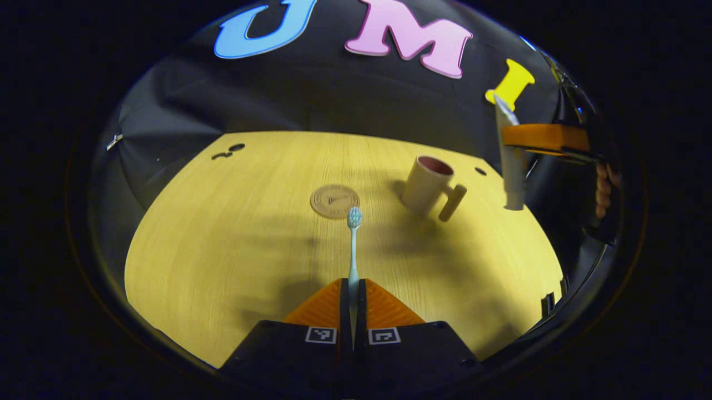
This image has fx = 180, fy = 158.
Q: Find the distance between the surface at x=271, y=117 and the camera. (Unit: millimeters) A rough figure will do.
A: 448 mm
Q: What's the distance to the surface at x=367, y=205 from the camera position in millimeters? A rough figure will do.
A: 323 mm
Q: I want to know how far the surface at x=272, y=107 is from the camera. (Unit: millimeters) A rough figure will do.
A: 418 mm
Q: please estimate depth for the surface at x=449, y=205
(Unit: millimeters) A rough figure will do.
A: 271 mm
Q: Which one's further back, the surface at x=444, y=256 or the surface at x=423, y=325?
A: the surface at x=444, y=256
